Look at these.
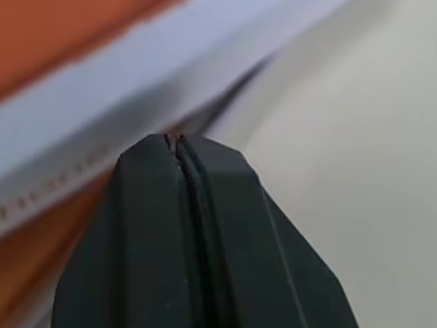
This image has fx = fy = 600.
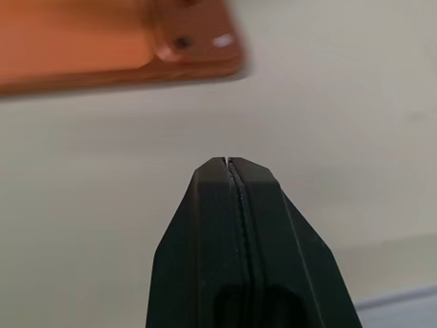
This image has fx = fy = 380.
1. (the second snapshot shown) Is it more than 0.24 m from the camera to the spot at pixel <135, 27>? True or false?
False.
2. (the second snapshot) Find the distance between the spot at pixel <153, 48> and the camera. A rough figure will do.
It's 0.18 m away.
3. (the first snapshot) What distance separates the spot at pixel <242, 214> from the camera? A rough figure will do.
0.07 m from the camera.
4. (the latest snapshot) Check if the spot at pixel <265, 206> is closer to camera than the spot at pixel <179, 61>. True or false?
True.
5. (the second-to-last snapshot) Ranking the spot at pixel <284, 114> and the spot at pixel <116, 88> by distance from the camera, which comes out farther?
The more distant is the spot at pixel <284, 114>.
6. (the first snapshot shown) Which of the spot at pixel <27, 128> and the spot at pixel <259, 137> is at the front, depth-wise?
The spot at pixel <27, 128> is nearer.
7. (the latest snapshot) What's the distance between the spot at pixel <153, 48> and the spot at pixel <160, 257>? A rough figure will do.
roughly 0.13 m
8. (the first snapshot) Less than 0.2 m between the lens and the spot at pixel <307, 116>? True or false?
True.
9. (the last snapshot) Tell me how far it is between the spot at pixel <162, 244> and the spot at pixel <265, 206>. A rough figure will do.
approx 0.02 m
